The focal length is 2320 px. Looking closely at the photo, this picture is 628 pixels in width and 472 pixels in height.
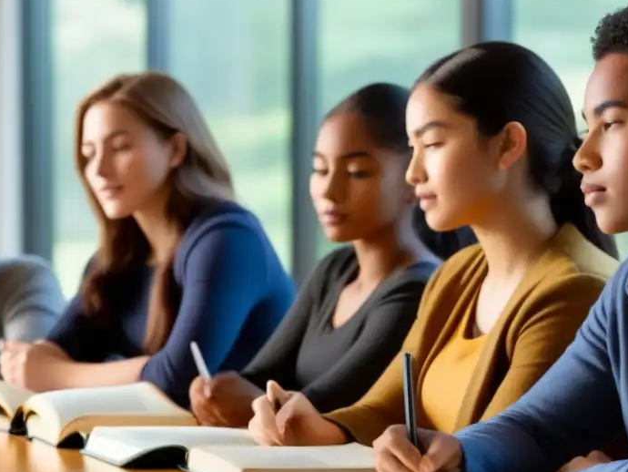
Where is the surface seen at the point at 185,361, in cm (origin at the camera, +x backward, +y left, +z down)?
(-427, 24, 23)

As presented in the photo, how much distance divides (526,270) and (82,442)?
0.76m

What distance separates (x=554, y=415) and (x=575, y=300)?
0.32m

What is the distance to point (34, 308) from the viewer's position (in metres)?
5.18

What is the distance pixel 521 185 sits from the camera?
10.6ft

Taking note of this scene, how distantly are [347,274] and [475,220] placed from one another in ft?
2.77

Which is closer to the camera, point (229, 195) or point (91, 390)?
point (91, 390)

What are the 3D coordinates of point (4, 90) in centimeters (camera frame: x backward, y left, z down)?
(-855, 114, -53)

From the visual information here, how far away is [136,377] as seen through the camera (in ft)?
14.3

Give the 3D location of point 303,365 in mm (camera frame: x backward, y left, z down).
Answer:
(-4044, 18, 226)

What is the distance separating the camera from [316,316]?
411 centimetres

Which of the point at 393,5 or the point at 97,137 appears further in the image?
the point at 393,5

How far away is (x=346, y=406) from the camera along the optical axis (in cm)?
367

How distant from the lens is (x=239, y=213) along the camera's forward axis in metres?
4.58

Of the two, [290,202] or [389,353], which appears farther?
[290,202]

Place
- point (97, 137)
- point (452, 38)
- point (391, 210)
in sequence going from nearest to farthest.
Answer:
1. point (391, 210)
2. point (97, 137)
3. point (452, 38)

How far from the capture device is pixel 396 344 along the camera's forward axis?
373 centimetres

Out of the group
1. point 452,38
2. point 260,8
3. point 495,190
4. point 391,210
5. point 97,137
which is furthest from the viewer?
point 260,8

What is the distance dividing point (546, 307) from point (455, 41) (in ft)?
9.53

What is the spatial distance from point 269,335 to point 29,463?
1.45 m

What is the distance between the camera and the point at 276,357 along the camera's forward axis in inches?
163

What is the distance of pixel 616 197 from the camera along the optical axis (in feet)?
8.44

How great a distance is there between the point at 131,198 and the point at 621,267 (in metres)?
1.91
